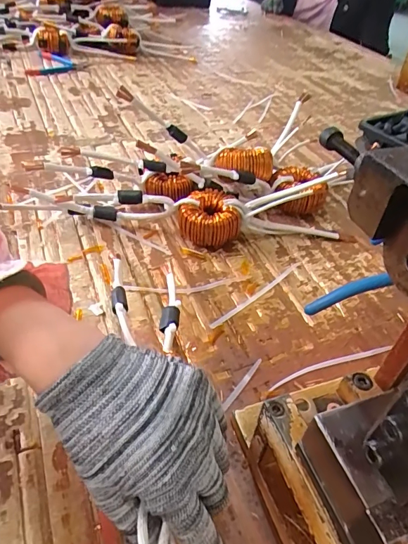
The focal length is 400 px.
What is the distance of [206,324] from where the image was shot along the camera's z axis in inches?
16.91

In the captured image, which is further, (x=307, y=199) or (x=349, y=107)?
(x=349, y=107)

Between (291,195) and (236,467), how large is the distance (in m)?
0.321

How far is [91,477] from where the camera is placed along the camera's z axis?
0.208m

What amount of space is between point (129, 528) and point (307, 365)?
0.230m

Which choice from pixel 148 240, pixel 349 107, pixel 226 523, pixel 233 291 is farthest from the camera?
pixel 349 107

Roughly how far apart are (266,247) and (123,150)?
348 mm

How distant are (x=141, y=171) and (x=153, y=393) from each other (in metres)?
0.390

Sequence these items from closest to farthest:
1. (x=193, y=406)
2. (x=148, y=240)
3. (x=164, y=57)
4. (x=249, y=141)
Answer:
(x=193, y=406), (x=148, y=240), (x=249, y=141), (x=164, y=57)

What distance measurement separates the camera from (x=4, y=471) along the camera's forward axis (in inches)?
12.07

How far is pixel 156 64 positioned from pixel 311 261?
28.18 inches

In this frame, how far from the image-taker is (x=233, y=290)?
46.7 centimetres

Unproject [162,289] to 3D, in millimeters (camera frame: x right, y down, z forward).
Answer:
(-46, 19, 455)

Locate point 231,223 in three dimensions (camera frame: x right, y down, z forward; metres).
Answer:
(0.033, -0.059, 0.498)

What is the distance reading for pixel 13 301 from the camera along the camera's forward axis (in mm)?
248

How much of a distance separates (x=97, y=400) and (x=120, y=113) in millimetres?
663

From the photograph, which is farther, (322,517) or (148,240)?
(148,240)

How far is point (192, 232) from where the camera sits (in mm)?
506

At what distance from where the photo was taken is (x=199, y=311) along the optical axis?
0.442 meters

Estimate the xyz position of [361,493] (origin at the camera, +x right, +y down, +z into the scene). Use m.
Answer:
(0.078, 0.109, 0.200)

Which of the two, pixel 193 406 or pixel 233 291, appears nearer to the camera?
pixel 193 406

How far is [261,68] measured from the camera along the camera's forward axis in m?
0.984

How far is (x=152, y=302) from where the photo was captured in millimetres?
445
